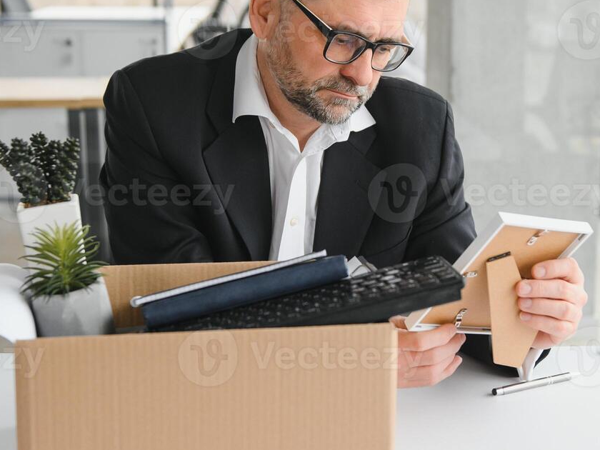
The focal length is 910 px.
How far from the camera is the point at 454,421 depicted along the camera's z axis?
1.09 metres

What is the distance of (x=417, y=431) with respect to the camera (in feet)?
3.49

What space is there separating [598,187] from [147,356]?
254 cm

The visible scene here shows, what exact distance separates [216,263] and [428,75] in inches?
87.3

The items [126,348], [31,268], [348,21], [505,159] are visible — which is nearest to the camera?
[126,348]

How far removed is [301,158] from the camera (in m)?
1.60

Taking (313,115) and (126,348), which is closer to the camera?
(126,348)

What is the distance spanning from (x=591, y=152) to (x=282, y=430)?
96.9 inches

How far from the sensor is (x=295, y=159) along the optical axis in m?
1.63

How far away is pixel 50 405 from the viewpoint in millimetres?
819

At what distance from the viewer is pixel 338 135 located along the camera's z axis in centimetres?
161

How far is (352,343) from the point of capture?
834 millimetres

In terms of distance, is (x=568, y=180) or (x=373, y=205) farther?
(x=568, y=180)

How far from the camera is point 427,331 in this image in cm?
109

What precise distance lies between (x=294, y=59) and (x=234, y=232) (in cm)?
32

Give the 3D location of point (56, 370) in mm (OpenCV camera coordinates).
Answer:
(-219, 131, 808)

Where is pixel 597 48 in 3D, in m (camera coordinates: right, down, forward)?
(0.97, -0.58, 3.01)

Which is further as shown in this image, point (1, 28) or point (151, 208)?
point (1, 28)

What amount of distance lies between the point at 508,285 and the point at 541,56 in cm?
209

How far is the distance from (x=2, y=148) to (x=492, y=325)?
2.06 ft

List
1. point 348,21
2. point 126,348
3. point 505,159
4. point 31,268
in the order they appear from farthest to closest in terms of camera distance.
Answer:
point 505,159, point 348,21, point 31,268, point 126,348

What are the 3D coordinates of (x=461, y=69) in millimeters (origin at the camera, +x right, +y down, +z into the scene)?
(525, -508, 2985)

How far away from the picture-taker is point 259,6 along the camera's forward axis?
1.57m
